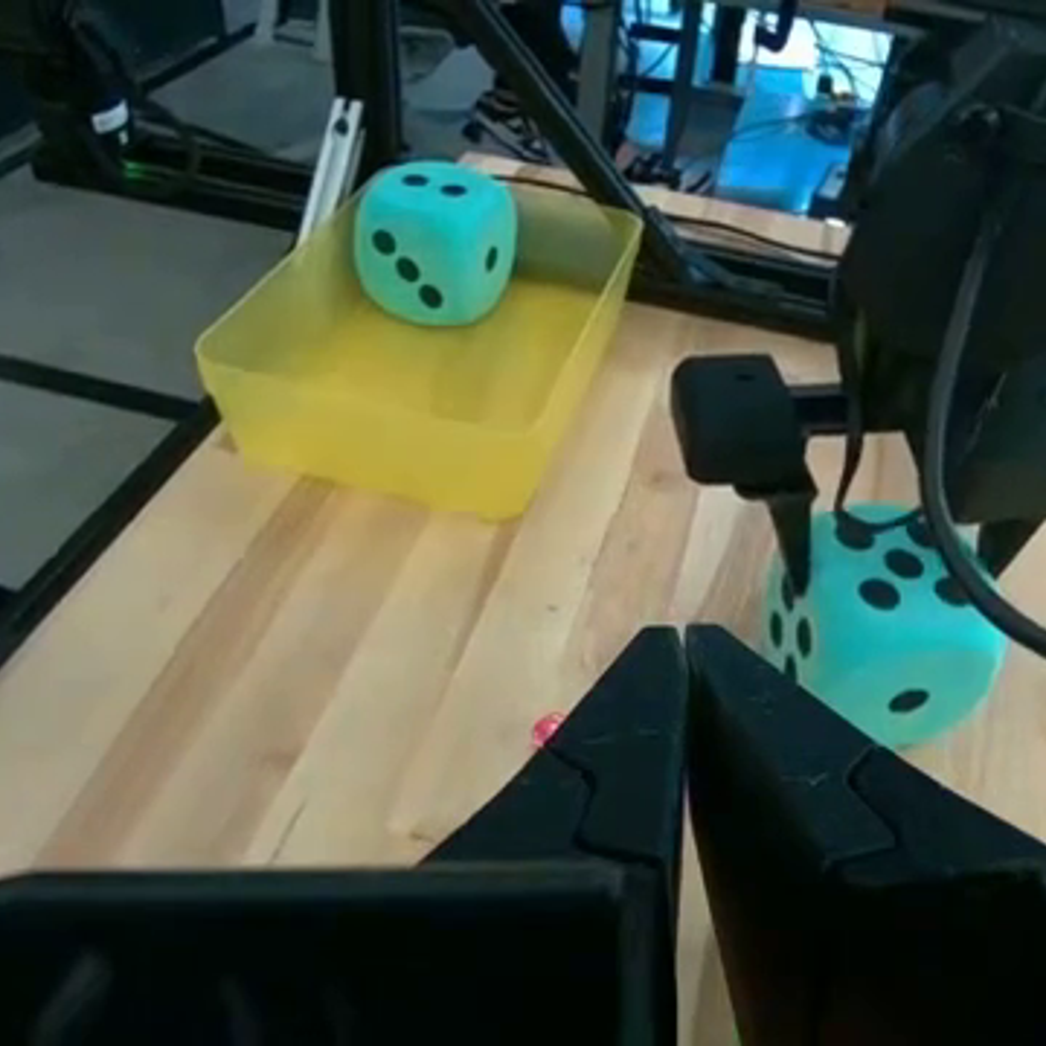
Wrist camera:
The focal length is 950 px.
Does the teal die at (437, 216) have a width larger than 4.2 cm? Yes
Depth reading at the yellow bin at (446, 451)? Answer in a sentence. Seen from the camera, the yellow bin at (446, 451) lies at a depth of 47.1 cm.
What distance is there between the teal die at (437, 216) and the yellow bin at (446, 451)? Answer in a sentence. The distance separating the teal die at (437, 216) and the yellow bin at (446, 451) is roughly 18.4 cm.
